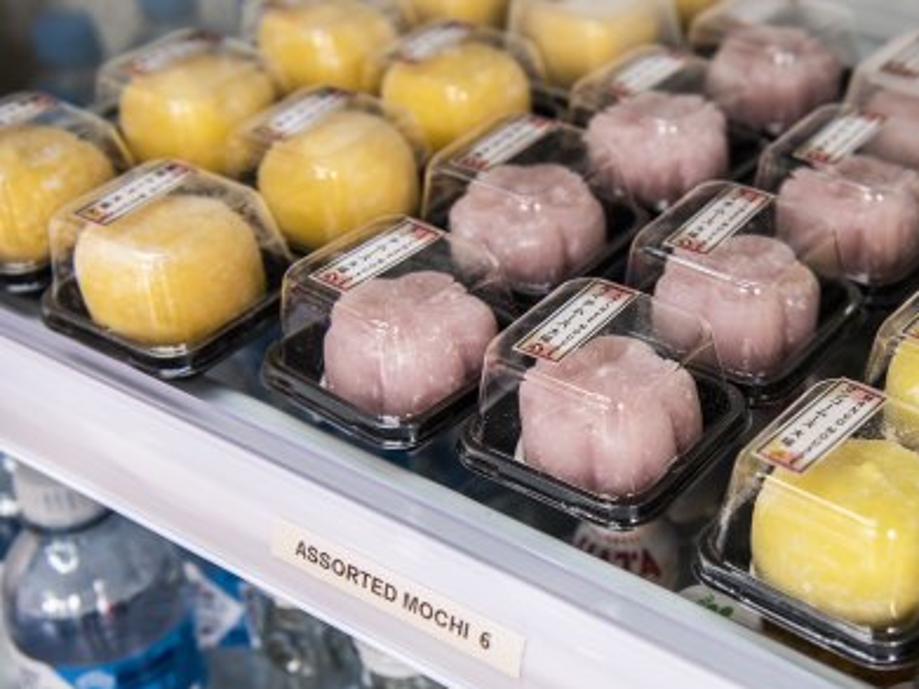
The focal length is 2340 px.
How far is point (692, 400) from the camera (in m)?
0.663
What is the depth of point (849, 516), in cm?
60.1
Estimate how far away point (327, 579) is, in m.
0.642
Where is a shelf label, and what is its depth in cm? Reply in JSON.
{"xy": [400, 598], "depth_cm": 62.8}
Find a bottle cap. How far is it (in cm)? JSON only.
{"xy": [52, 502], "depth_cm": 77.8}
